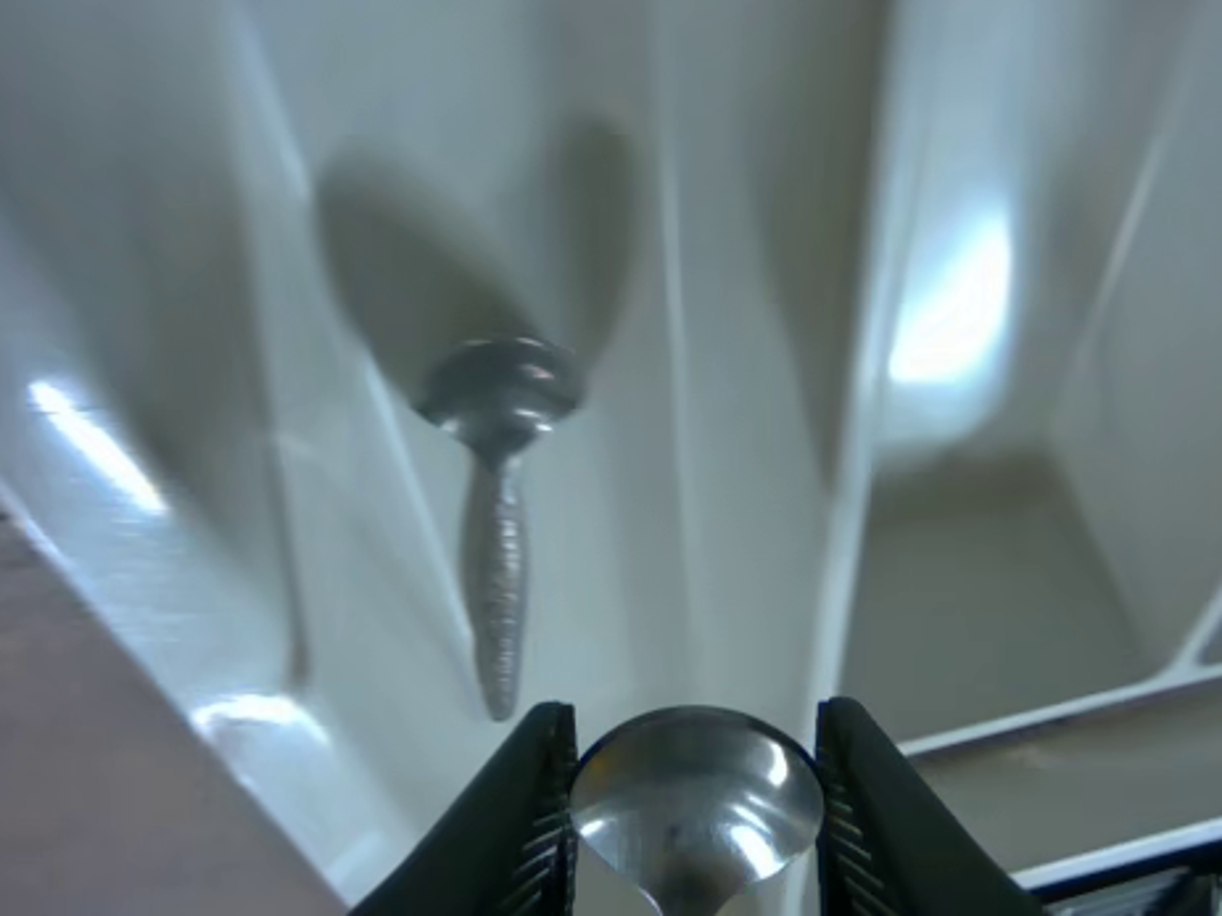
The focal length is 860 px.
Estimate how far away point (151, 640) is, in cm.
16.7
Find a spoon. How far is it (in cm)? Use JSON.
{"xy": [698, 798], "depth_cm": 8.8}
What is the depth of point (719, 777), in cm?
8.9
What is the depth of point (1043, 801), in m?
0.259
